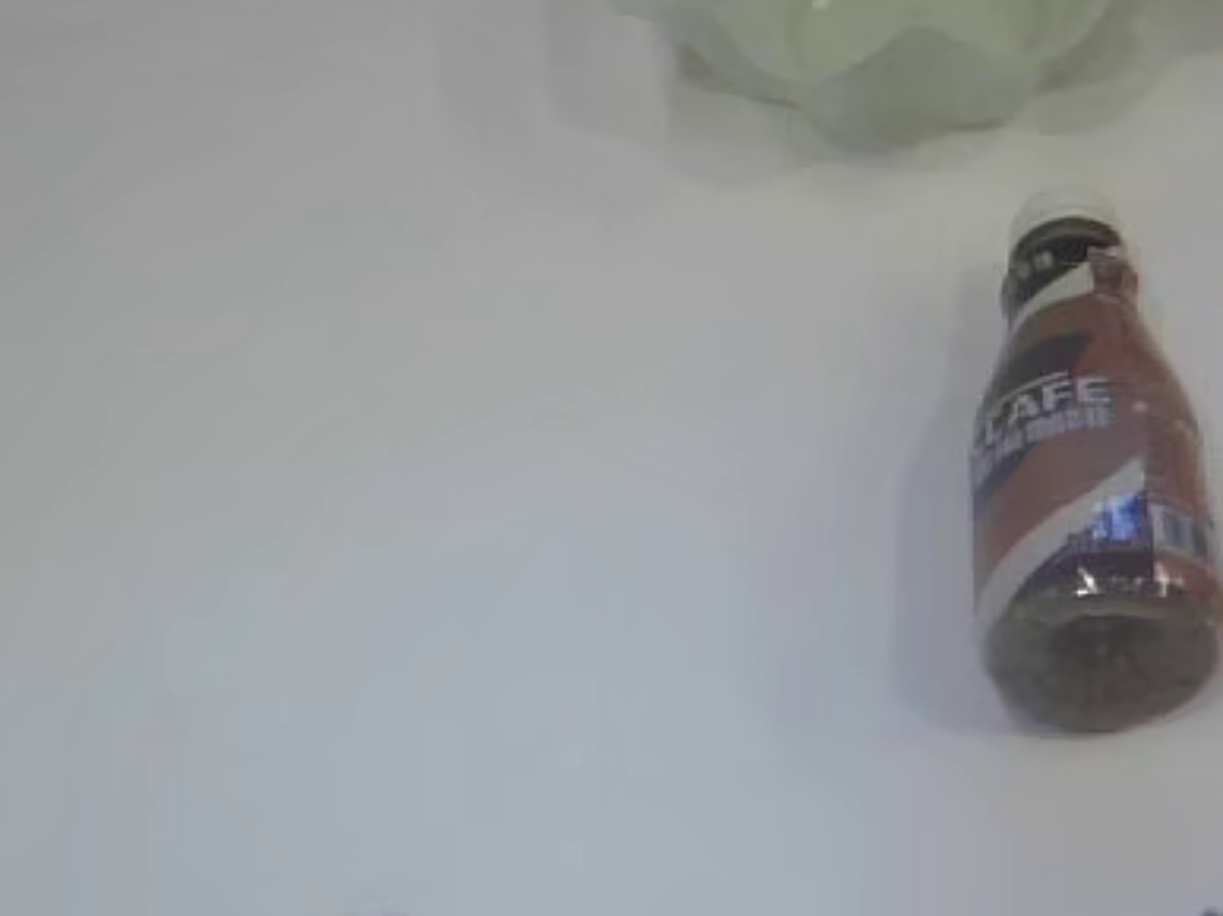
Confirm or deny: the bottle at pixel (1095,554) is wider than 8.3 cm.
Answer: nope
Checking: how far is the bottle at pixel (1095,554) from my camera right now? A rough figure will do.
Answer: The depth is 0.35 m.
